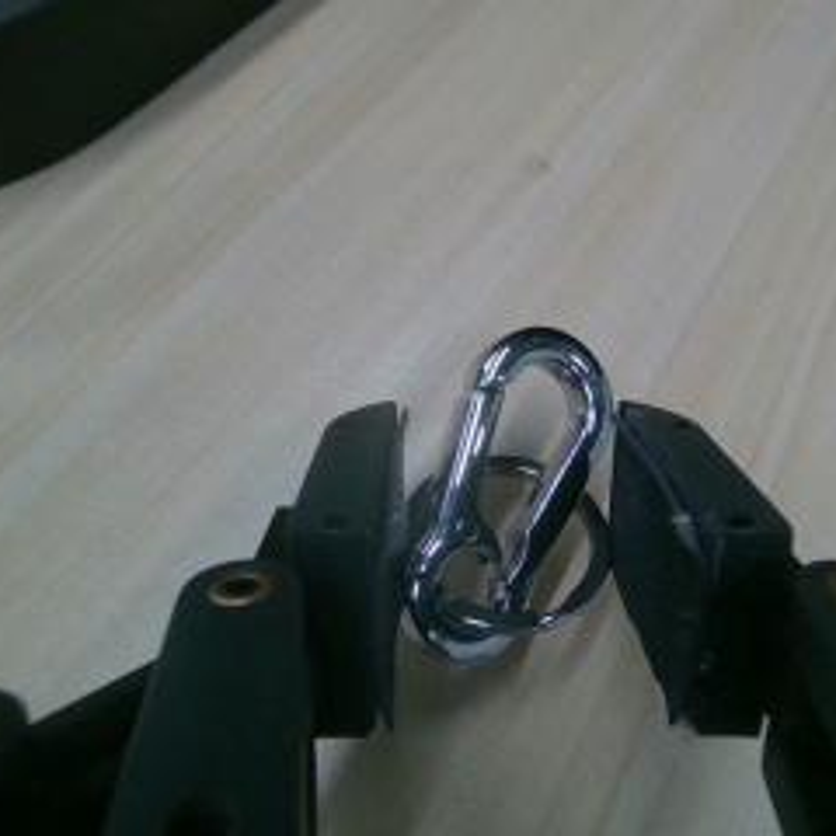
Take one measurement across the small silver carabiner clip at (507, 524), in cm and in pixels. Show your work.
Real size: about 4.2 cm
Opposite edges: (505, 647), (512, 337)
Size in pixels = sqrt((512 - 505)^2 + (647 - 337)^2) = 310 px
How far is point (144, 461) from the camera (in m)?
0.125
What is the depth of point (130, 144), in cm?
15.7
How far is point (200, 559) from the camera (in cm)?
11.8
